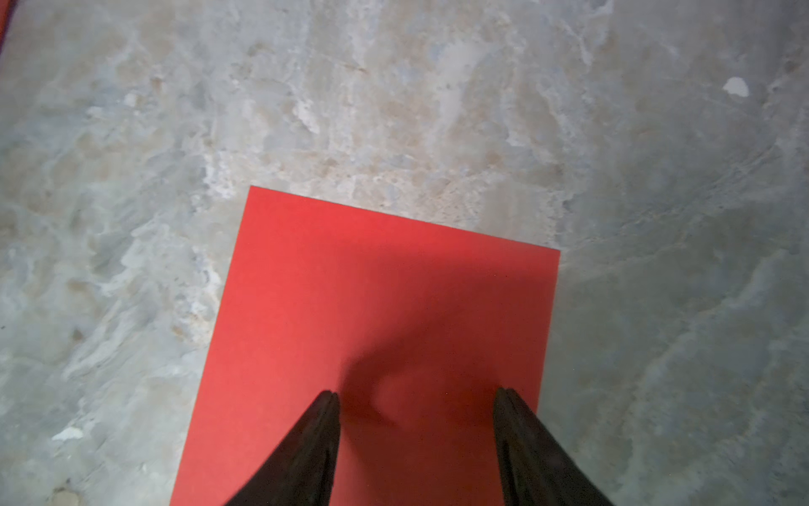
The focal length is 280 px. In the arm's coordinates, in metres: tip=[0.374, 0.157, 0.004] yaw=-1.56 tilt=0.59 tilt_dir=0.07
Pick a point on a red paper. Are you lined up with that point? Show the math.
Red paper: pixel (394, 311)
Spot straight below the gripper: (414, 405)
Error right in the image ≈ -0.007 m
Error up in the image ≈ 0.031 m
Image right, in the arm's axes = (cos(yaw), sin(yaw)) = (cos(-1.56), sin(-1.56)) = (0.011, -1.000)
Image up, in the arm's axes = (-sin(yaw), cos(yaw)) = (1.000, 0.011)
Move = error right × image right + error up × image up = -0.007 × (0.011, -1.000) + 0.031 × (1.000, 0.011) = (0.031, 0.007) m
New position = tip + move = (0.374, 0.157) + (0.031, 0.007) = (0.405, 0.164) m
Distance to move = √(0.031² + 0.007²) = 0.032 m
Lined up (within 0.02 m)? 0.032 ≥ 0.02, so no
